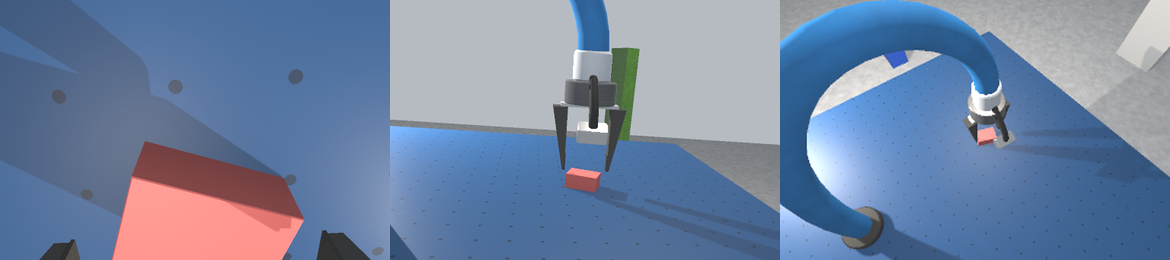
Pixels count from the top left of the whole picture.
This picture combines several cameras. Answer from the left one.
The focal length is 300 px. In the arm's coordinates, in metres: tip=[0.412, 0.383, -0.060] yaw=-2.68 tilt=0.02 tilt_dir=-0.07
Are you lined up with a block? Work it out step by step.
Block: pixel (204, 222)
Going straight down, the gripper lands at: (199, 236)
Offset right in the picture ≈ 0.001 m
Offset up in the picture ≈ 0.005 m
Picture right, in the arm's axes = (cos(yaw), sin(yaw)) = (cos(-2.68), sin(-2.68)) = (-0.895, -0.445)
Picture up, in the arm's axes = (-sin(yaw), cos(yaw)) = (0.445, -0.895)
Move = offset right × picture right + offset up × picture up = 0.001 × (-0.895, -0.445) + 0.005 × (0.445, -0.895) = (0.001, -0.005) m
Target = tip + move = (0.412, 0.383) + (0.001, -0.005) = (0.413, 0.378) m
Length of the move = √(0.001² + (-0.005)²) = 0.005 m
Lined up (within 0.02 m)? 0.005 < 0.02, so yes
